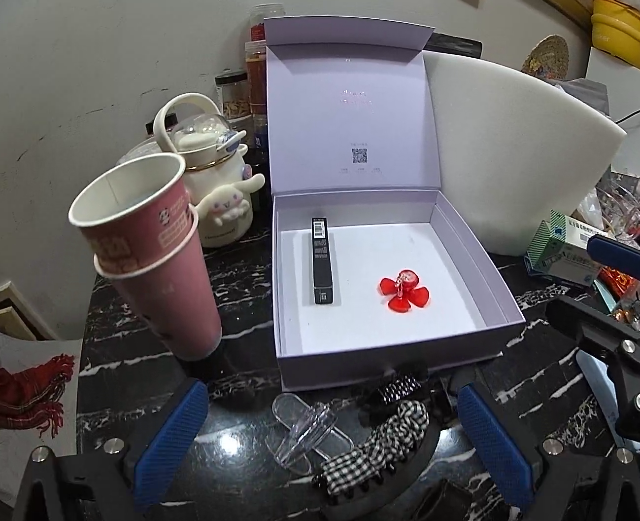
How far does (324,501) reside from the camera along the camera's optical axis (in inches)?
6.85

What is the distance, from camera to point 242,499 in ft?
0.569

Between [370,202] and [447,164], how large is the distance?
0.394 ft

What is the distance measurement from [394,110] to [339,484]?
0.414m

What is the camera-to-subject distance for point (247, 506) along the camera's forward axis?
6.65 inches

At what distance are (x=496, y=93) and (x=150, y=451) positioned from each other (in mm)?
418

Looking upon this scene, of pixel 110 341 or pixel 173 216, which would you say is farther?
pixel 110 341

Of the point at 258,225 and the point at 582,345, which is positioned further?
the point at 258,225

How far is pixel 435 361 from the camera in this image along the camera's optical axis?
24.6 cm

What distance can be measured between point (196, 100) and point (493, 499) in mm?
511

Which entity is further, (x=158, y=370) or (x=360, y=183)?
(x=360, y=183)

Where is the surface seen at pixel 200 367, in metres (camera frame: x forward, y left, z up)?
(0.261, 0.115, -0.100)

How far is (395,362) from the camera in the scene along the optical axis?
234 mm

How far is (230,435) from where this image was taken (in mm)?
213

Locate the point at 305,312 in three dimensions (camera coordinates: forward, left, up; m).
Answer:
(0.305, 0.015, -0.052)

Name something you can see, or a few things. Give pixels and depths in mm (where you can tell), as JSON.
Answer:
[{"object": "open lilac box", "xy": [479, 275], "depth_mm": 301}, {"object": "clear plastic clip", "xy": [309, 427]}, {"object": "slim black carton", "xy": [321, 261], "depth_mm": 321}, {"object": "plush toy", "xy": [227, 204], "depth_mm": 321}, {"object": "white foam block", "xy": [518, 157], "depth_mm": 295}, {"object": "red flower-shaped clip", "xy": [404, 289], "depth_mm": 304}]

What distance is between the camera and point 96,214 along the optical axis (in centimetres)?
17.7

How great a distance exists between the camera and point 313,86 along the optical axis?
352 millimetres
